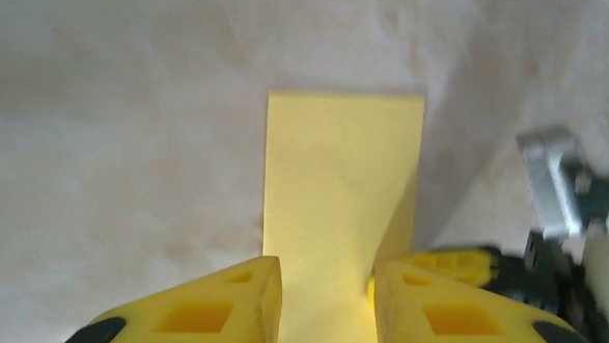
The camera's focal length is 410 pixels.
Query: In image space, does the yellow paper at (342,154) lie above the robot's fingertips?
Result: yes
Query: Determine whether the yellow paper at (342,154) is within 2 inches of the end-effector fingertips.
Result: no
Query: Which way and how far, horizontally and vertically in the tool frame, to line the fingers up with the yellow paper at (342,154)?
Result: 0.3 inches to the right and 1.0 inches down
